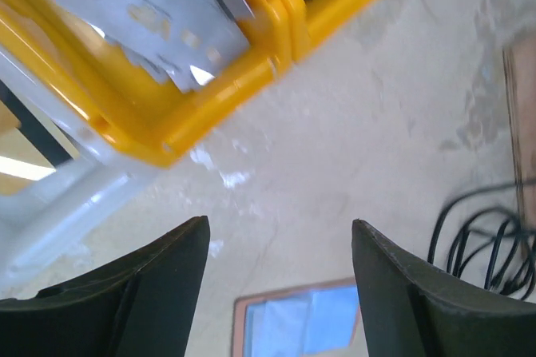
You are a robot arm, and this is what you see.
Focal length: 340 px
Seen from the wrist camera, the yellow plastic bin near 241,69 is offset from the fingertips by 0.03 m left.
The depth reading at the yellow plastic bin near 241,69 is 0.24 m.
